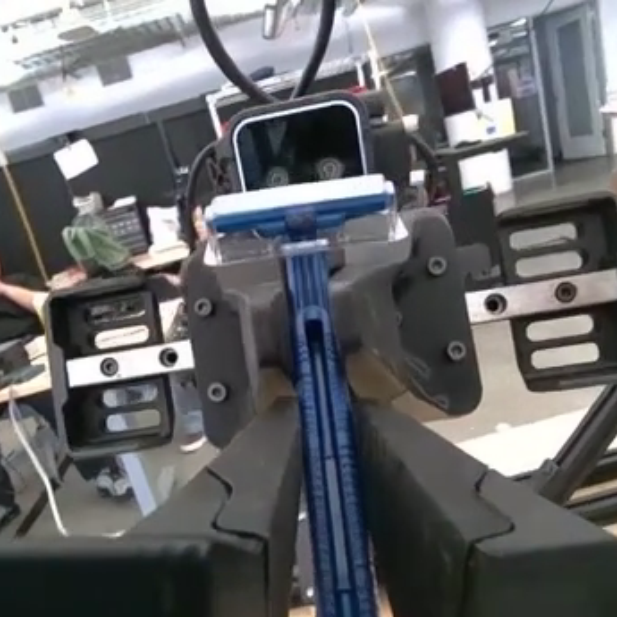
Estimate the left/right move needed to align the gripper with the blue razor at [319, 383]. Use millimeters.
left by 3
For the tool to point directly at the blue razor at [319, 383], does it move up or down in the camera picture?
up
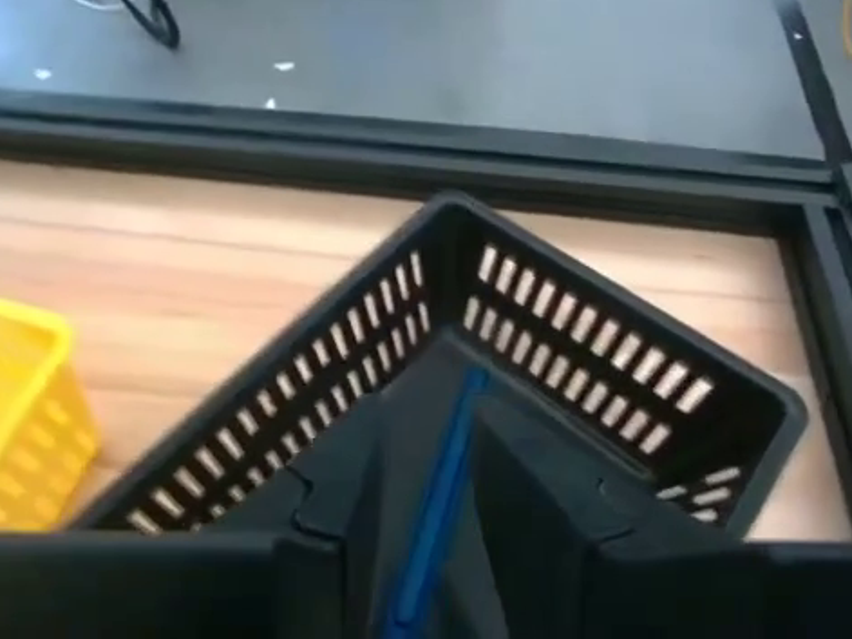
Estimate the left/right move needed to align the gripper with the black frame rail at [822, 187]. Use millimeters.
right by 160
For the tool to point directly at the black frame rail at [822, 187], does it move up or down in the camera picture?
up
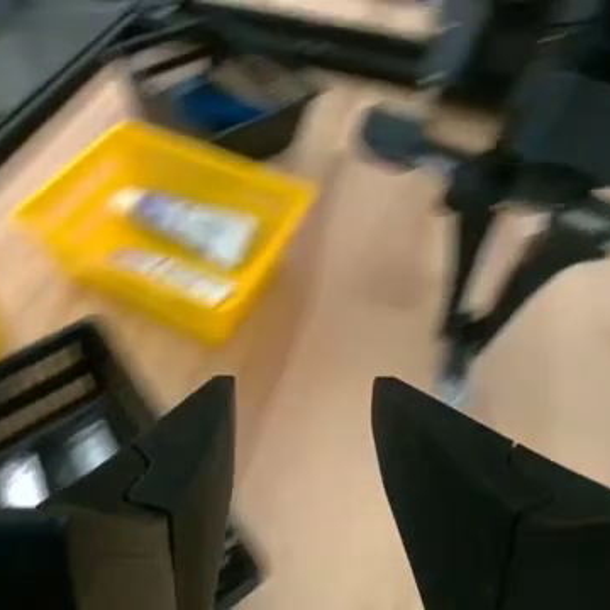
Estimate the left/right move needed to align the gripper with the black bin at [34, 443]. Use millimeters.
left by 130
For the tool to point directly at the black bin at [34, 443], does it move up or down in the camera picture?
down
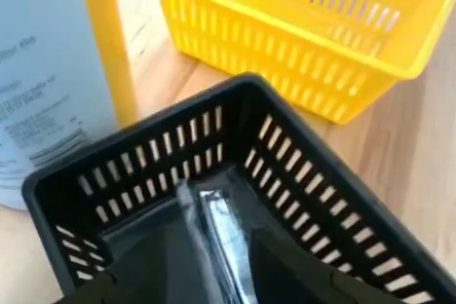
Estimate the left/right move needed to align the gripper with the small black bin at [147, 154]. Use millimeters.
left by 25
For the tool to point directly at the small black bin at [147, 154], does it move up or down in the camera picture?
up
